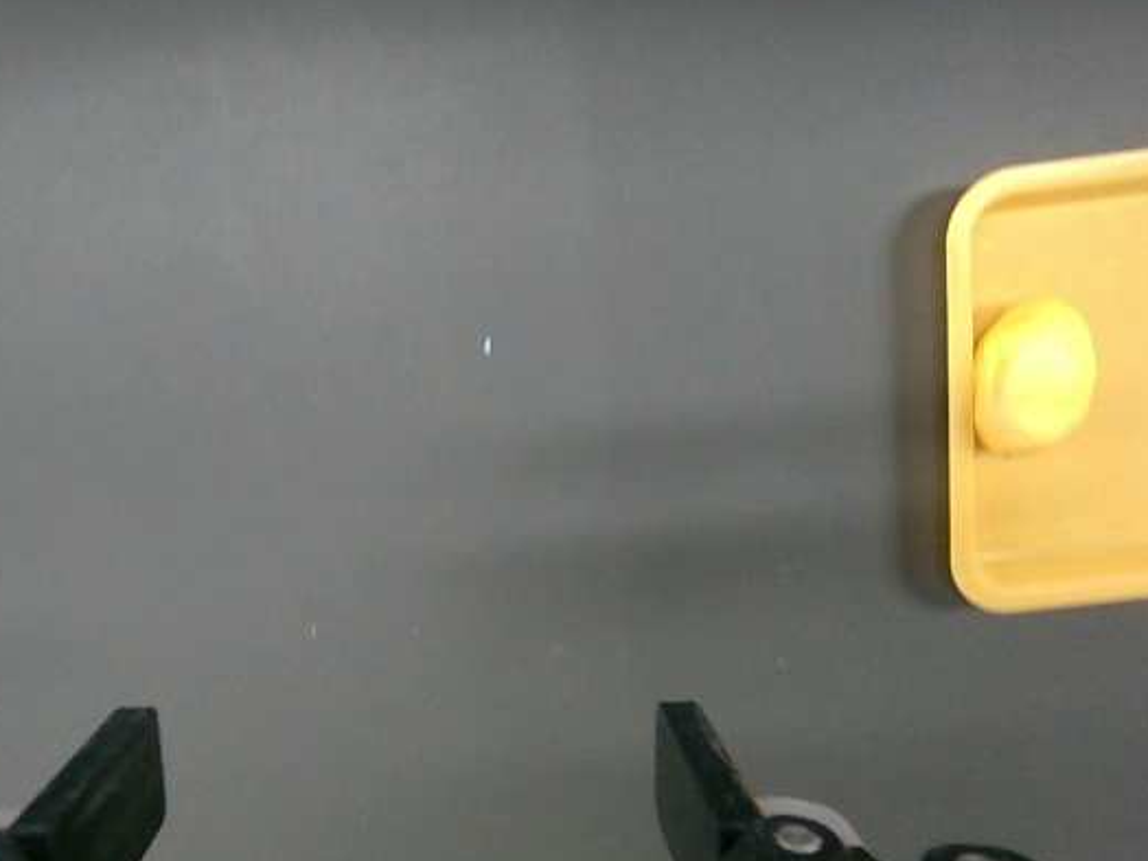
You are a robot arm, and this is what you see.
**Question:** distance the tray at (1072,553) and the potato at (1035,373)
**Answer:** Looks like 0.148 m.

